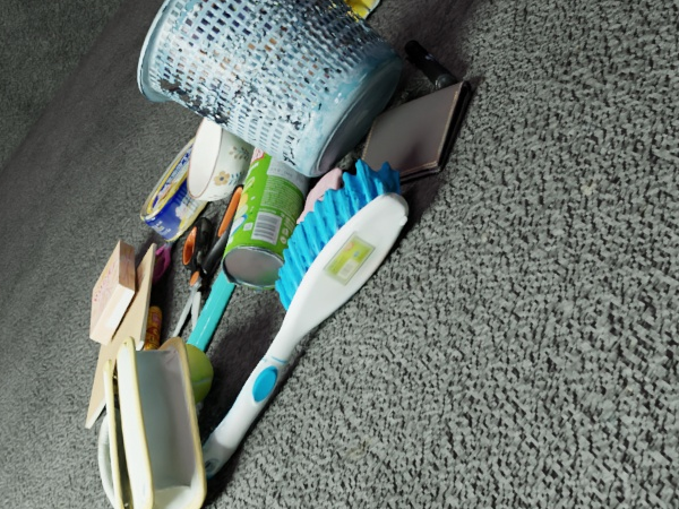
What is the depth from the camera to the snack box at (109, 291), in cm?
136.6
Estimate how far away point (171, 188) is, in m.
1.348
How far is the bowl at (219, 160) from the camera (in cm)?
128.2
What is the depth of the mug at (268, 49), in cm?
131.4
